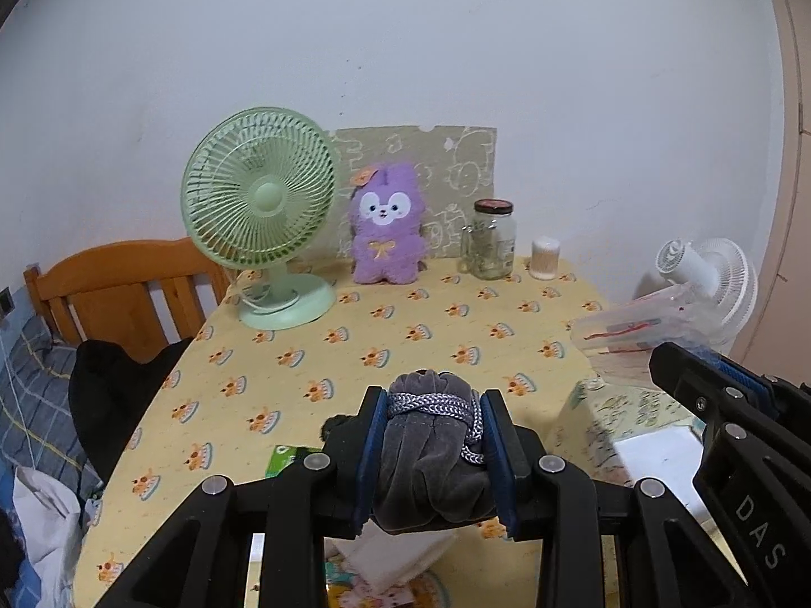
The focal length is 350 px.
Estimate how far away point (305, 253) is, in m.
0.689
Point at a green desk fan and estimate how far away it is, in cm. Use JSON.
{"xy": [262, 208], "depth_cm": 36.5}
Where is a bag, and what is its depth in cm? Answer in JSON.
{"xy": [634, 334], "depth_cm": 13.7}
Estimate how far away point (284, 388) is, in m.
0.382
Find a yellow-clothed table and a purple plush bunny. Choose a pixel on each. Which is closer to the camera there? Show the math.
Yellow-clothed table: at (371, 342), depth ≈ 46.6 cm
Purple plush bunny: at (386, 227), depth ≈ 58.1 cm
Depths: 46.6 < 58.1
Closer: yellow-clothed table
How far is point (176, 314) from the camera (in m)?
0.686
